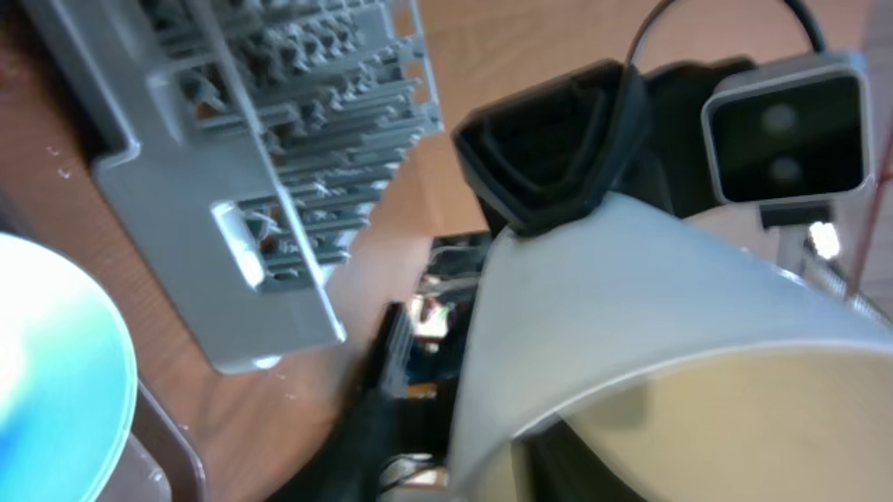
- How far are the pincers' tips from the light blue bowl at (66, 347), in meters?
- 0.196 meters.
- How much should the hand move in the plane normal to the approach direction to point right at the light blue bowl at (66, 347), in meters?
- Left by 0.168 meters, then down by 0.052 meters.
